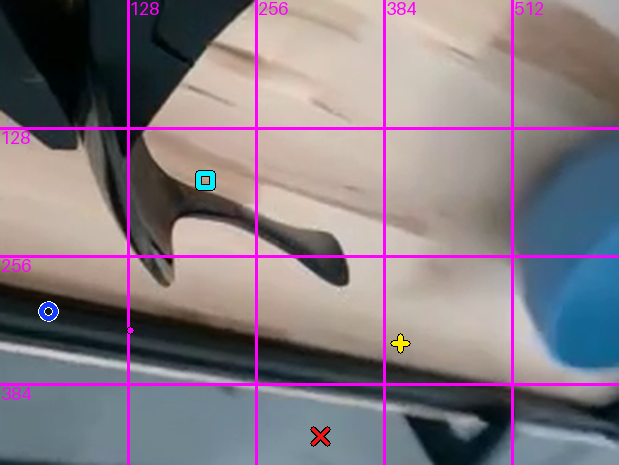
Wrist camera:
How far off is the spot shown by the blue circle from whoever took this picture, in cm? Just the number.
34.0
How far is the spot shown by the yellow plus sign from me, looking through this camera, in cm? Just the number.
49.2
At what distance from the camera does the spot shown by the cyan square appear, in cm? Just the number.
33.9
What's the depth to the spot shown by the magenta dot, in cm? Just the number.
36.7
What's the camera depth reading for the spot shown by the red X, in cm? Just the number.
239.3
